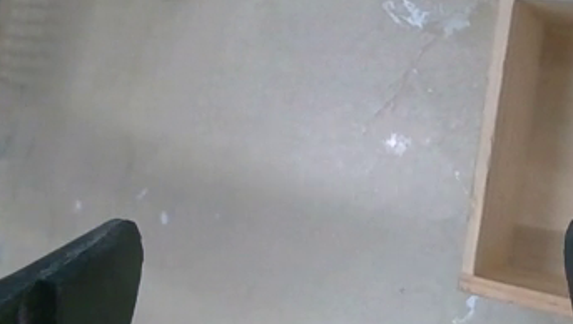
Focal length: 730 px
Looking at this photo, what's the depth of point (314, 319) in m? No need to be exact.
0.36 metres
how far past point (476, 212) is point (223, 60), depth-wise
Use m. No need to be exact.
0.13 metres
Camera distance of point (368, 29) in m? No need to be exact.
0.35 metres
